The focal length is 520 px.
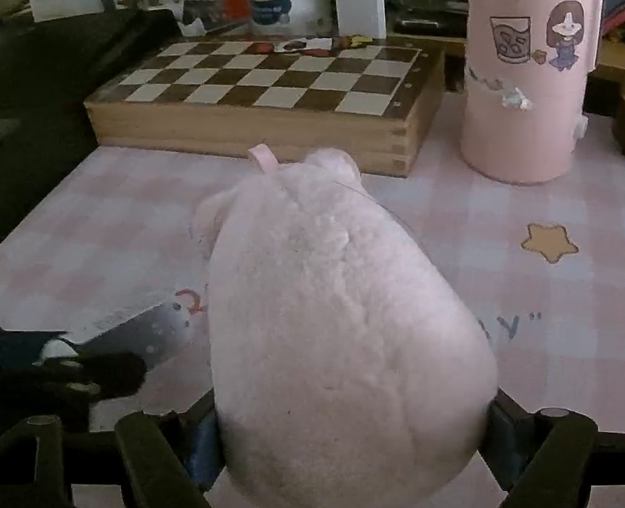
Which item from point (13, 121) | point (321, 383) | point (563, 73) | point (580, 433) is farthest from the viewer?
point (13, 121)

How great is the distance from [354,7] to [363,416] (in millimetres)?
424

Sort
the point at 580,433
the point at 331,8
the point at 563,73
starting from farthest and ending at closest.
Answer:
the point at 331,8
the point at 563,73
the point at 580,433

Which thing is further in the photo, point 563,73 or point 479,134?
point 479,134

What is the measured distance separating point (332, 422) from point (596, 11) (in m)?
0.293

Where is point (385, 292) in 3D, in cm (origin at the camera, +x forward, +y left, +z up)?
(10.5, -1.4, -0.8)

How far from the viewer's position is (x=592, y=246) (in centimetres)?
29.2

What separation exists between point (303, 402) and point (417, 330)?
2.7cm

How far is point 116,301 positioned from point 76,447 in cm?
24.2

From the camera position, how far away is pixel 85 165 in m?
0.437

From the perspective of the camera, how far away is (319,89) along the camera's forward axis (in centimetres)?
37.6

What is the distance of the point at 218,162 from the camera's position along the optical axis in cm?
40.5

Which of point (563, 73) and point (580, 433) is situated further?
point (563, 73)

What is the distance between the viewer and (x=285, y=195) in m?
0.124

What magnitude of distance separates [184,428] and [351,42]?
1.335 ft

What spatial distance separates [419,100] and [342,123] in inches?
2.32

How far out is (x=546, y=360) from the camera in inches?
9.49

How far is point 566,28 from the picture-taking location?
0.265 meters

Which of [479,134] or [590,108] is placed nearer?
[479,134]

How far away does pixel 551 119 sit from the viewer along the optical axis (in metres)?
0.307

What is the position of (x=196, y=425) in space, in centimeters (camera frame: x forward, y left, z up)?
(10.1, 2.4, -3.4)

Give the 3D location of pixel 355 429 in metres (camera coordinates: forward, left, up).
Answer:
(0.099, -0.008, -0.034)

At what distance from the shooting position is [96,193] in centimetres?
39.9
